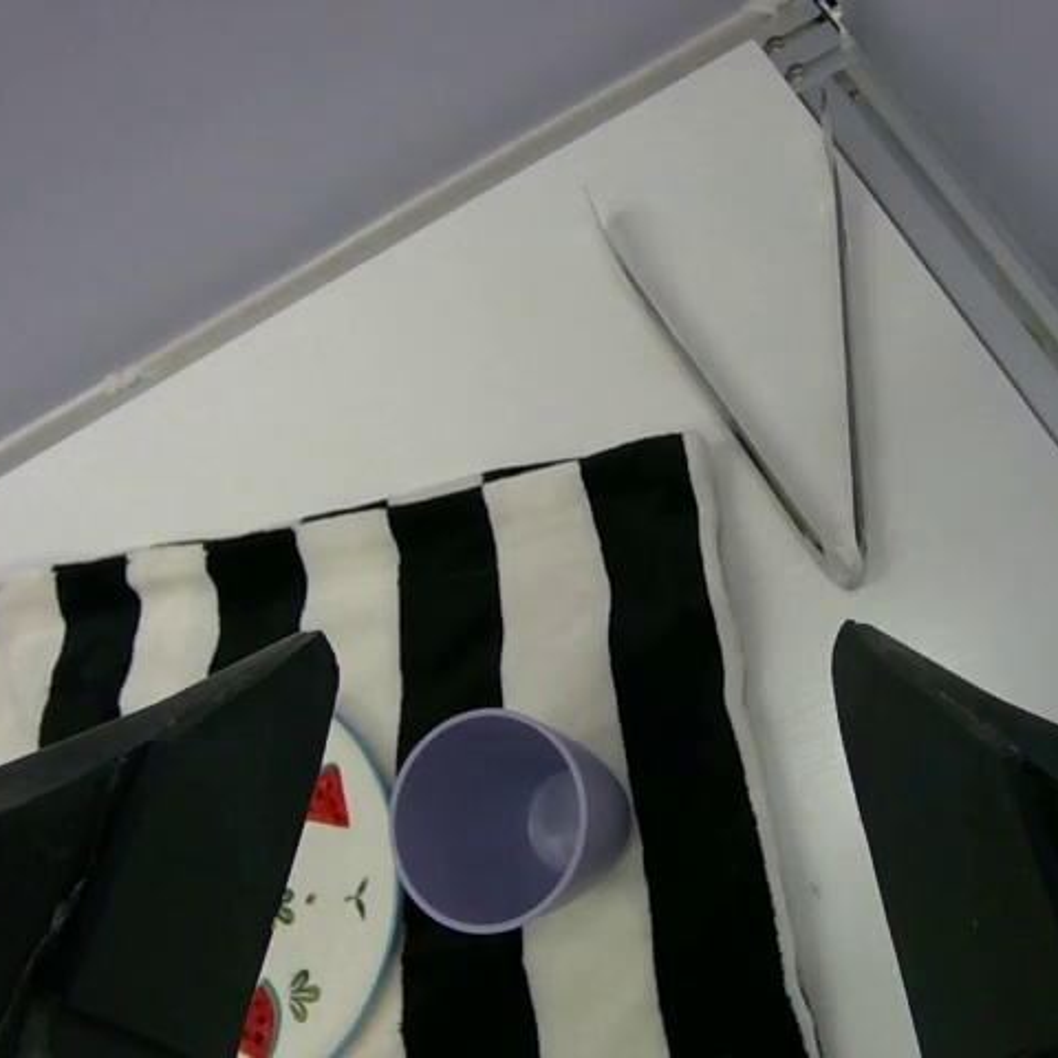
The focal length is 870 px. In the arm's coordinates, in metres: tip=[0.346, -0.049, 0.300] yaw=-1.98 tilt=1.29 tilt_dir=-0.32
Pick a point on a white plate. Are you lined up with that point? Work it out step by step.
White plate: at (344, 882)
Spot straight below the gripper: (781, 804)
Offset right in the picture ≈ -0.213 m
Offset up in the picture ≈ -0.029 m
Picture right, in the arm's axes = (cos(yaw), sin(yaw)) = (cos(-1.98), sin(-1.98)) = (-0.398, -0.917)
Picture up, in the arm's axes = (-sin(yaw), cos(yaw)) = (0.917, -0.398)
Move = offset right * picture right + offset up * picture up = -0.213 * (-0.398, -0.917) + (-0.029) * (0.917, -0.398) = (0.058, 0.207) m
Goal = tip + move = (0.346, -0.049) + (0.058, 0.207) = (0.404, 0.158) m
Distance to move = sqrt(0.058^2 + 0.207^2) = 0.215 m
Lined up (within 0.02 m)? 0.215 >= 0.02, so no
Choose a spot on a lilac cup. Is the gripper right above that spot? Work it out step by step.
Lilac cup: at (508, 821)
Spot straight below the gripper: (781, 804)
Offset right in the picture ≈ -0.120 m
Offset up in the picture ≈ -0.005 m
Picture right, in the arm's axes = (cos(yaw), sin(yaw)) = (cos(-1.98), sin(-1.98)) = (-0.398, -0.917)
Picture up, in the arm's axes = (-sin(yaw), cos(yaw)) = (0.917, -0.398)
Move = offset right * picture right + offset up * picture up = -0.120 * (-0.398, -0.917) + (-0.005) * (0.917, -0.398) = (0.043, 0.112) m
Goal = tip + move = (0.346, -0.049) + (0.043, 0.112) = (0.389, 0.063) m
Distance to move = sqrt(0.043^2 + 0.112^2) = 0.120 m
Lined up (within 0.02 m)? 0.120 >= 0.02, so no
